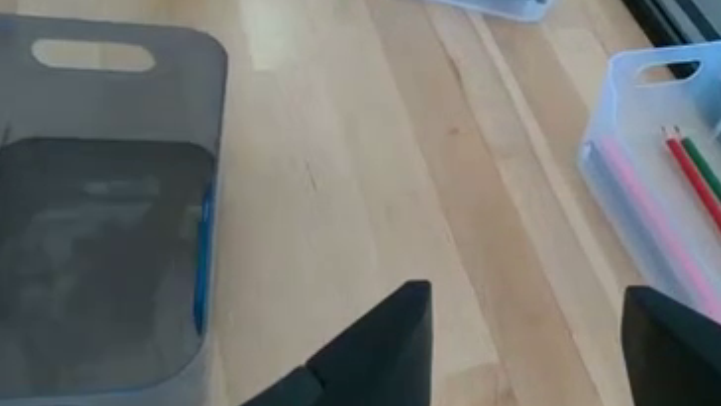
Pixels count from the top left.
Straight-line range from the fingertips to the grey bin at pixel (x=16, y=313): 300 mm.
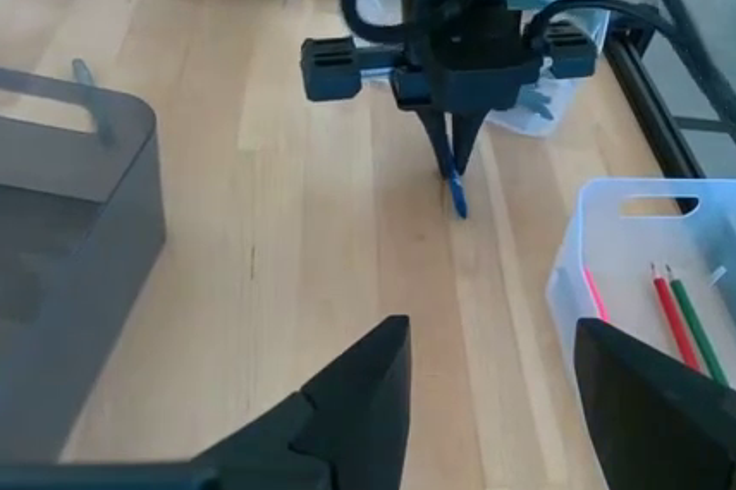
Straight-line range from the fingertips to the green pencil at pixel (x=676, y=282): 295 mm.
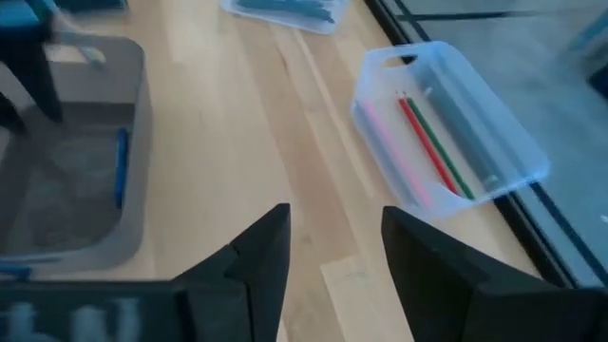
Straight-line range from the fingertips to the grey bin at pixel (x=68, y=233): 263 mm.
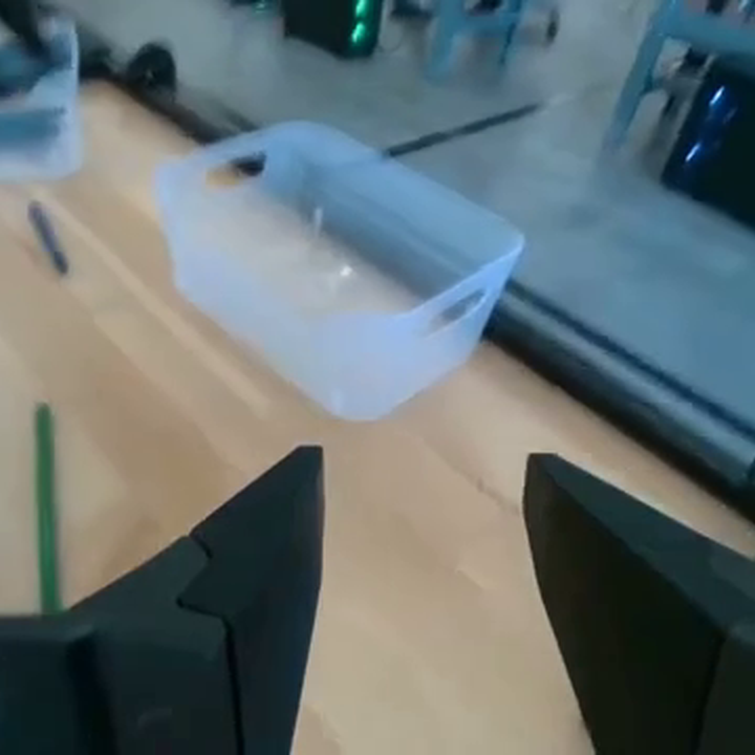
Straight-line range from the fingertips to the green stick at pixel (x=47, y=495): 263 mm.
